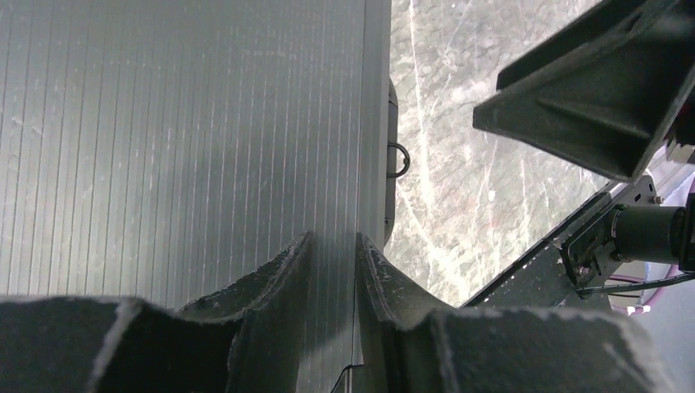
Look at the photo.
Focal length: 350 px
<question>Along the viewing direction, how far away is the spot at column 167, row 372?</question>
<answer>It's roughly 1.6 inches from the lens.</answer>
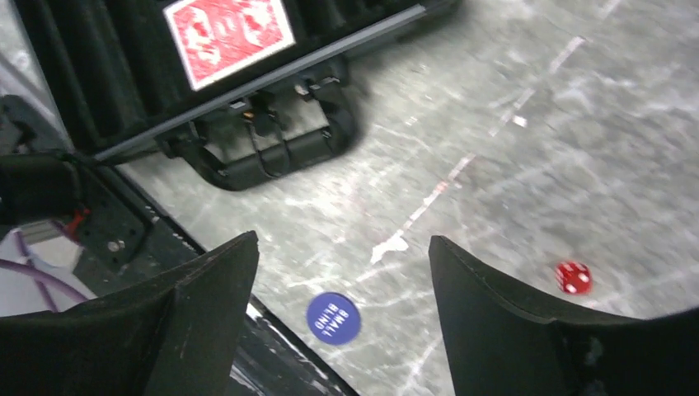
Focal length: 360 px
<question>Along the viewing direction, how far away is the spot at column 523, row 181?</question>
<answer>It's roughly 9.9 inches from the lens.</answer>
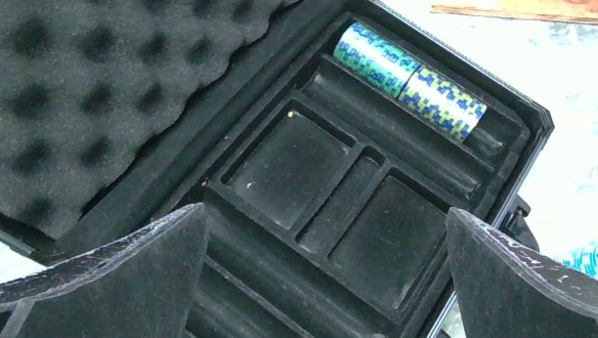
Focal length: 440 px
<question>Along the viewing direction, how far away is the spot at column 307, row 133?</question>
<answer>It's roughly 15.1 inches from the lens.</answer>
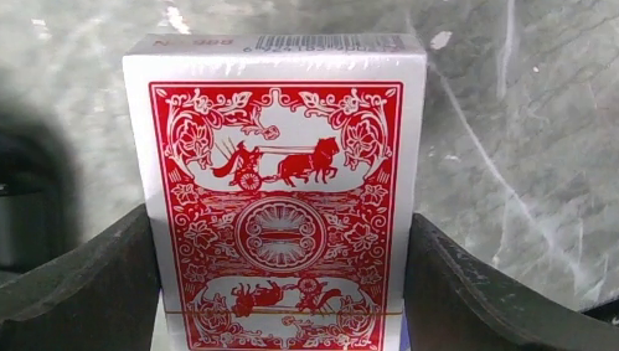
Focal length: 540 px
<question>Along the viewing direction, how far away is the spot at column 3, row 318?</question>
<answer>It's roughly 2.9 inches from the lens.</answer>
